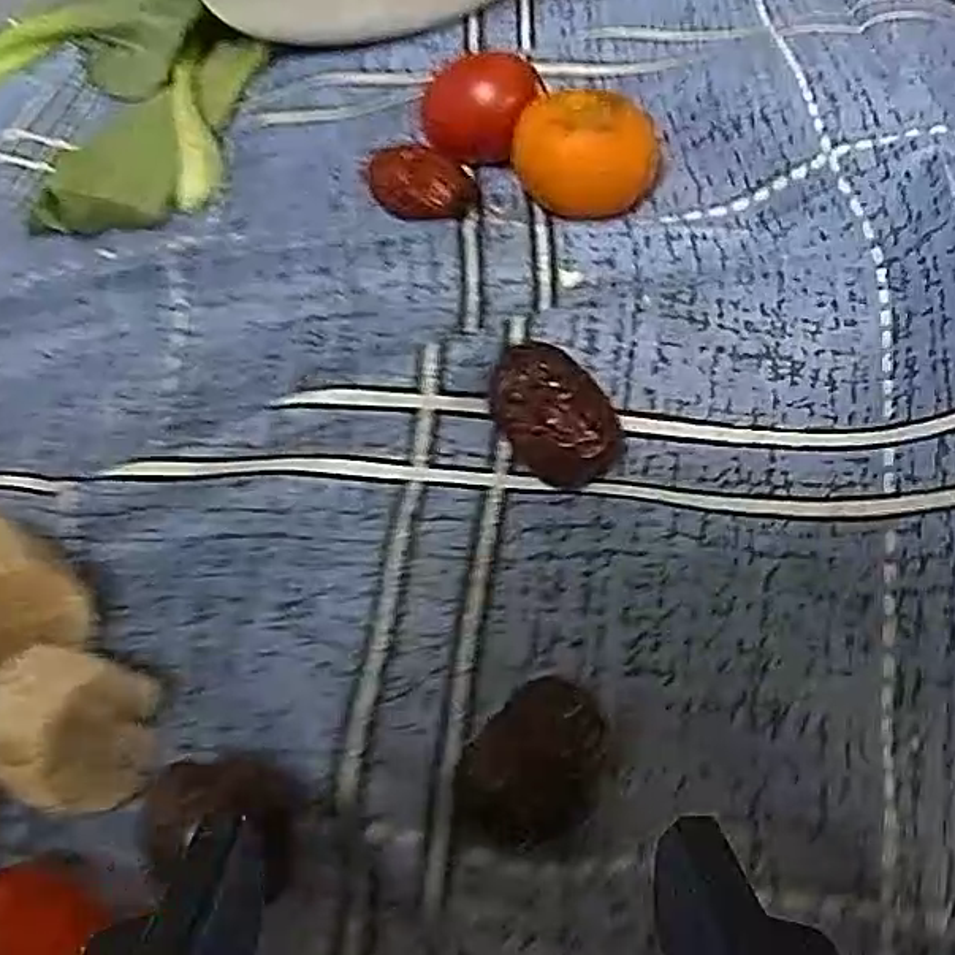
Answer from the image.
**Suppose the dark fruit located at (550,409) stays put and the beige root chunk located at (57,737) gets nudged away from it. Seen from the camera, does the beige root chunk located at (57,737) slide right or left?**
left

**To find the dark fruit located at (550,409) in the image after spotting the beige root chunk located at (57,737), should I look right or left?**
right

